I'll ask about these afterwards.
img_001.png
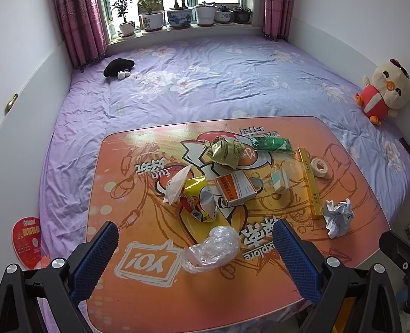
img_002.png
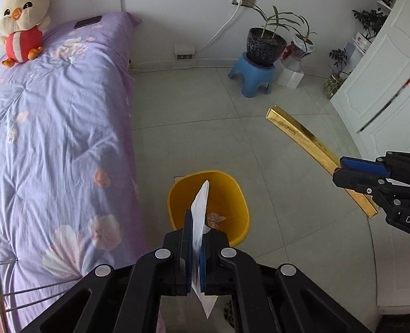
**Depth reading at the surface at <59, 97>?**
45.9 centimeters

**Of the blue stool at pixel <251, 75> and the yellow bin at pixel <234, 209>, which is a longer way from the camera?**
the blue stool

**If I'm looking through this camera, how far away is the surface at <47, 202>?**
32.4 centimeters

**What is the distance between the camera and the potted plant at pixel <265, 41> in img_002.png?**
90.7 centimeters

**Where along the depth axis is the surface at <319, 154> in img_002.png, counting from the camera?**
15.5 centimeters

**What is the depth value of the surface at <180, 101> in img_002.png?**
113.8 centimeters

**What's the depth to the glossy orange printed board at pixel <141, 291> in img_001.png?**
20.0 centimeters

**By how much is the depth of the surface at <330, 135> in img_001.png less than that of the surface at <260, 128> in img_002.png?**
71.6 centimeters

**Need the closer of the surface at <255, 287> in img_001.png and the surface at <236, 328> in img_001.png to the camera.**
the surface at <255, 287> in img_001.png

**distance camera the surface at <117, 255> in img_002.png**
32.5 centimeters

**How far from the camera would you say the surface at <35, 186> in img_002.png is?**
33.8 centimeters

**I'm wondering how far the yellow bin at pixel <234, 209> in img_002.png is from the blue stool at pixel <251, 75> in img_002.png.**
92.1 centimeters

